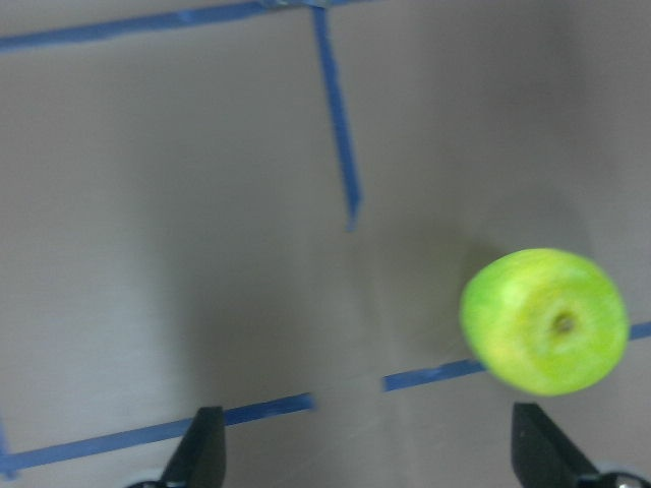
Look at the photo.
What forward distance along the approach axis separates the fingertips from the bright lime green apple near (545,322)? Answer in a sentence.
To be level with the bright lime green apple near (545,322), the gripper must still advance 86 millimetres.

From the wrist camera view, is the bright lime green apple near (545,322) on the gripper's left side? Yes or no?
no

